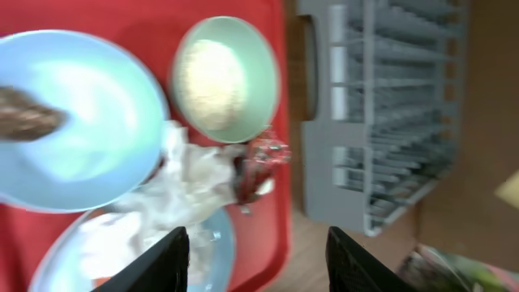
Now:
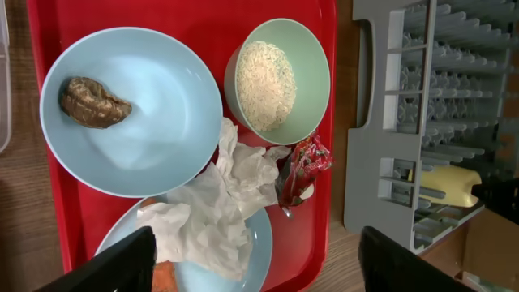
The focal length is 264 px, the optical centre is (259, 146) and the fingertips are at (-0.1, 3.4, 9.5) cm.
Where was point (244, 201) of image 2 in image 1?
[198, 203]
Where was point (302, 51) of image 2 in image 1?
[248, 48]
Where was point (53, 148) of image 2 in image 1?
out of view
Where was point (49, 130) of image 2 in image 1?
out of view
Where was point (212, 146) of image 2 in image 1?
[155, 150]
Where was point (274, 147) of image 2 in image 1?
[227, 145]
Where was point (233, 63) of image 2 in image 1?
[177, 63]
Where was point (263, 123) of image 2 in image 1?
[213, 123]
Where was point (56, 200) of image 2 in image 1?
out of view
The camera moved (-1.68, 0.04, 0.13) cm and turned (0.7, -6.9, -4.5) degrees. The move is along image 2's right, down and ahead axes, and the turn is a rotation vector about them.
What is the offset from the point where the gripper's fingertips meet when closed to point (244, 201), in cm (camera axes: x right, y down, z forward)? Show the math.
Match in image 1: (198, 203)
Lens distortion: small
Corrected for the turn = (198, 203) rotated by (-0.7, 6.9, 4.5) degrees = (226, 202)
Disparity in x = 226 − 244 = -18 px
Pixels from centre = 226 − 259 = -33 px
Depth = (focal length × move right − pixels from centre × move ahead) / disparity = (264 × (-1.68) − (-33) × 0.13) / (-18) = (-443.52 − (-4.29)) / (-18) = -439.23 / (-18) = 24.4 cm
Right of the camera = (x − centre x) × depth / focal length = (244 − 259) × 24.4 / 264 = -1.4 cm
Down from the camera = (y − centre y) × depth / focal length = (201 − 146) × 24.4 / 264 = 5.1 cm
Offset = (right, down, depth) − fingertips = (-1.4, 5.1, 24.4) − (-0.1, 3.4, 9.5) = (-1.3, 1.7, 14.9) cm
Between the fingers? no
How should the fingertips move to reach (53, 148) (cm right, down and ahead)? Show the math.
Match in image 1: out of view, so can't triangulate
Depth ≈ 15.9 cm
Right of the camera ≈ -12.6 cm
Down from the camera ≈ 0.1 cm
Offset = (right, down, depth) − fingertips = (-12.6, 0.1, 15.9) − (-0.1, 3.4, 9.5) = (-12.5, -3.3, 6.4) cm
Between the fingers? no
